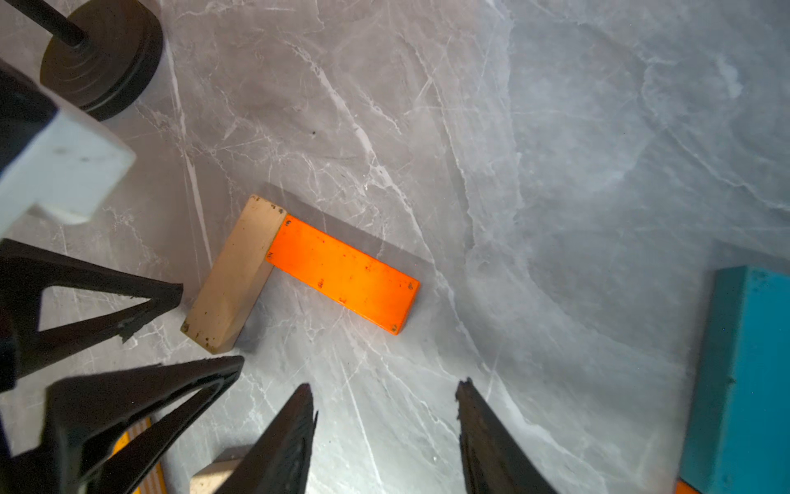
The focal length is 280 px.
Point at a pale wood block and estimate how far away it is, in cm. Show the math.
Location: (231, 289)
Edges: (214, 263), (262, 288)
Apparent size = sqrt((262 - 214)**2 + (288 - 263)**2) = 54 px
Physical size ~ 3.3 cm
Distance = focal length * physical size / apparent size = 280 * 3.3 / 54 = 17.1 cm
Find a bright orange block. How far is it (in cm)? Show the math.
Location: (325, 263)
Edges: (274, 239), (409, 309)
Apparent size = sqrt((409 - 274)**2 + (309 - 239)**2) = 152 px
Physical size ~ 8.9 cm
Distance = focal length * physical size / apparent size = 280 * 8.9 / 152 = 16.4 cm
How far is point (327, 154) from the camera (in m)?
0.188
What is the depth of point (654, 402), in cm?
12.7
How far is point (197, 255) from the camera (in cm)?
19.2
